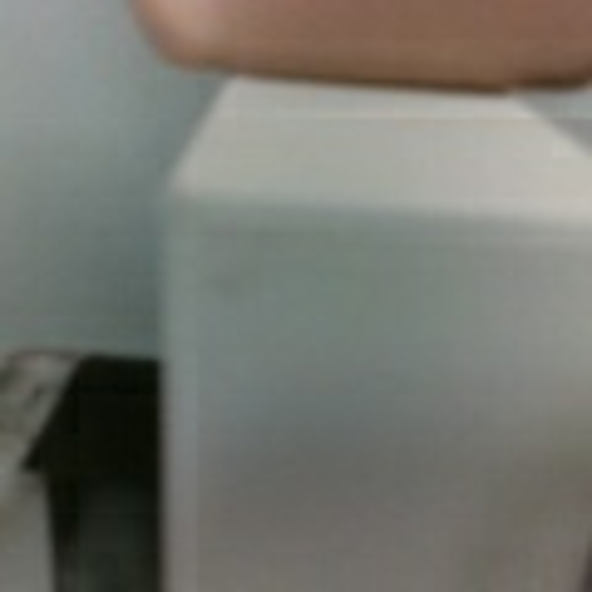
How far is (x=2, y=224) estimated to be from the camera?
0.416ft

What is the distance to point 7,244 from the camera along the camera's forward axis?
0.419 ft
